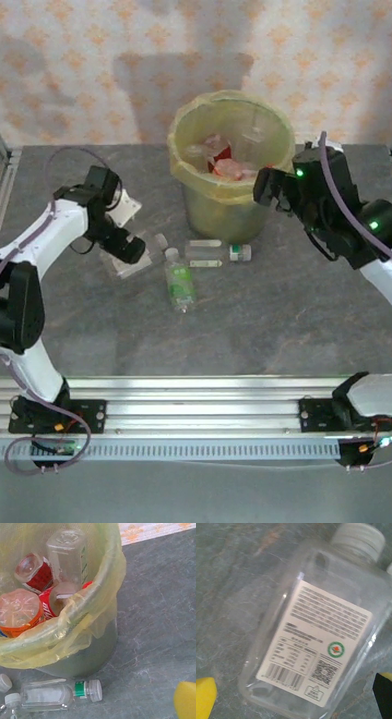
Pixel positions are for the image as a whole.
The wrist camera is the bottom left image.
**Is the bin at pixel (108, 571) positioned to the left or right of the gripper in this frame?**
Right

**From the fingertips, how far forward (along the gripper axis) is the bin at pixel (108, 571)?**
Roughly 13.7cm

